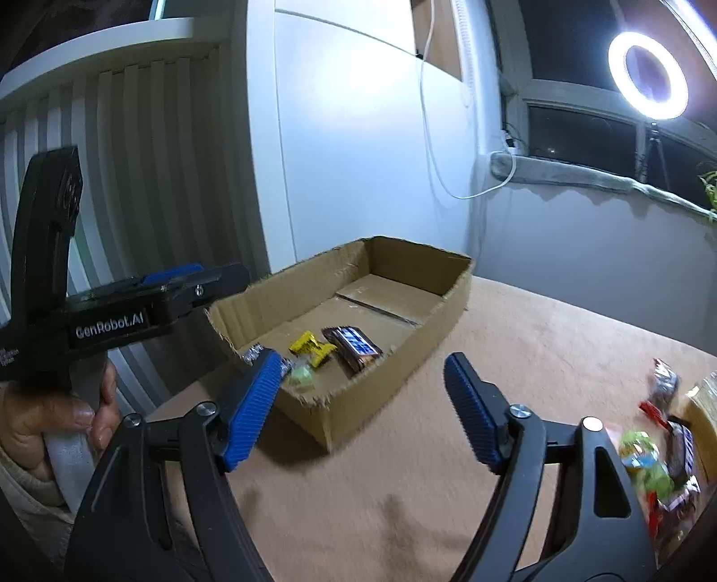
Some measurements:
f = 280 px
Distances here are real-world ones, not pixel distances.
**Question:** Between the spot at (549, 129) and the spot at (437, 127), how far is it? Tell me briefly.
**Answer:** Around 108 centimeters, point to point.

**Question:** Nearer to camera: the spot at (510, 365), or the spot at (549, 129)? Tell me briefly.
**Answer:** Going with the spot at (510, 365).

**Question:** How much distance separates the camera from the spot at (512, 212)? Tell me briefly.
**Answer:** Its depth is about 67 centimeters.

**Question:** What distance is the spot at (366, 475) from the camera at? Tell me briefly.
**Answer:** That's 15 centimeters.

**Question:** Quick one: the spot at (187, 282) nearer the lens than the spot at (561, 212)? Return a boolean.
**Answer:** True

